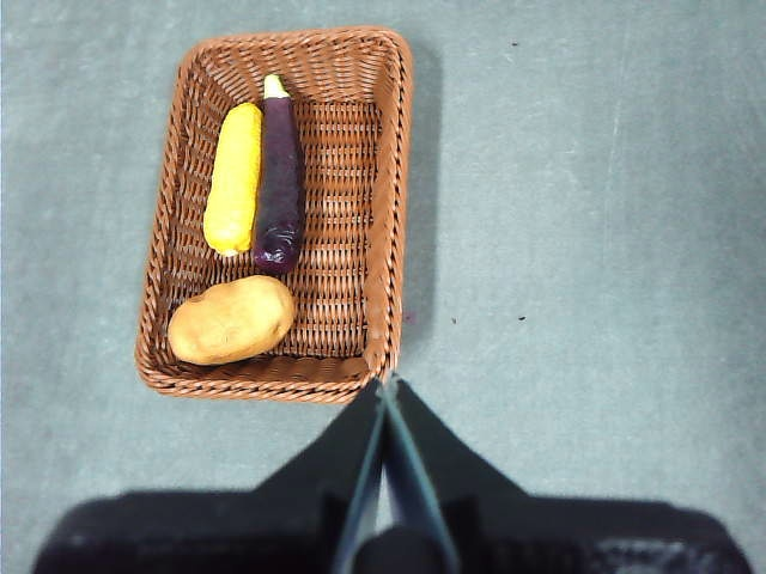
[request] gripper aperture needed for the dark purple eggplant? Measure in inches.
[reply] 1.2in
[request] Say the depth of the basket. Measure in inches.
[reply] 15.9in
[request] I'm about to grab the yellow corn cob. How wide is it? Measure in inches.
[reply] 1.5in
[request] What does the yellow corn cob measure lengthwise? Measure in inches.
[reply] 5.2in
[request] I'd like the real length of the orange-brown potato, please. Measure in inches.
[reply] 3.6in
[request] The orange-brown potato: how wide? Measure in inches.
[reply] 2.3in
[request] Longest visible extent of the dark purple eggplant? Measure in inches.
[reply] 5.8in
